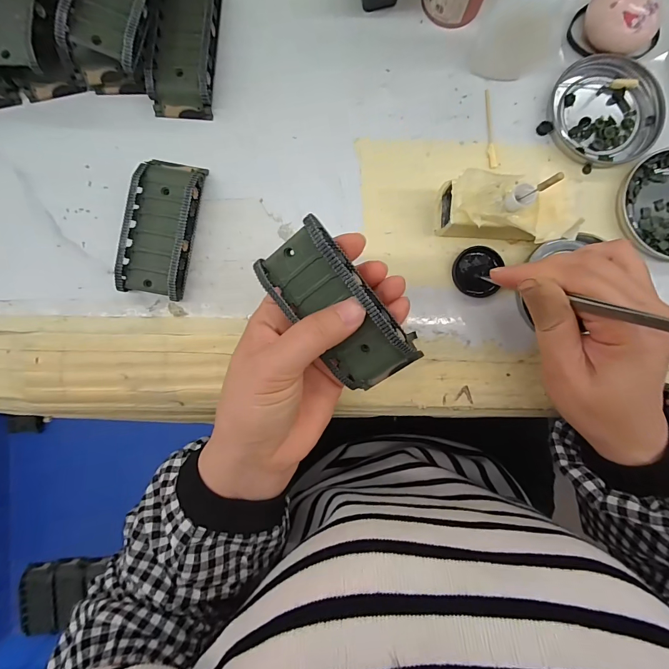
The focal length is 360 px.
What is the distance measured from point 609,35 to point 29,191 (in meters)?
0.43

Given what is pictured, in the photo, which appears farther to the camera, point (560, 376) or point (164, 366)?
point (164, 366)

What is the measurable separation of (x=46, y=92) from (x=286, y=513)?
1.148 feet

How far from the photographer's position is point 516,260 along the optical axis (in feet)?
0.83

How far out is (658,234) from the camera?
0.25m

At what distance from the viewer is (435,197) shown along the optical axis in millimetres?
254

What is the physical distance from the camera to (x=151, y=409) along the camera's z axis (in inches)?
10.33

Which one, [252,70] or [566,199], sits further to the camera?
[252,70]

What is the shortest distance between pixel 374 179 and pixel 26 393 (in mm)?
293

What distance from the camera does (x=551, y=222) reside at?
0.727ft

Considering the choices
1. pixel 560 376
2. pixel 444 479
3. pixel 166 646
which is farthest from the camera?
pixel 444 479

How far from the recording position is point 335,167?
257 millimetres

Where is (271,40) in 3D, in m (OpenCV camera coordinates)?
(-0.047, -0.222, 0.255)

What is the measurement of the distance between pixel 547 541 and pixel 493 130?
0.27 meters

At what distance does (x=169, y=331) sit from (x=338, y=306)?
0.469 ft

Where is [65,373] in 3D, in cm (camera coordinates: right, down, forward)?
(-19.1, 2.7, 25.9)

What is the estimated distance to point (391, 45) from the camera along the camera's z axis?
253 millimetres

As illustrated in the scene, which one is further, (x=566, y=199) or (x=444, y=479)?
(x=444, y=479)

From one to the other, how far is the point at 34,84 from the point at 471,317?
361 mm

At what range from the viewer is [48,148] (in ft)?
0.86

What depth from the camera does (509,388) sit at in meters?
0.26

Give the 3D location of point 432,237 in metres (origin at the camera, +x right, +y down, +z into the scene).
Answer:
(0.073, -0.072, 0.257)

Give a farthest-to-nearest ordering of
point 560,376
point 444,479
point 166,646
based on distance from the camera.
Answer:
point 444,479, point 166,646, point 560,376
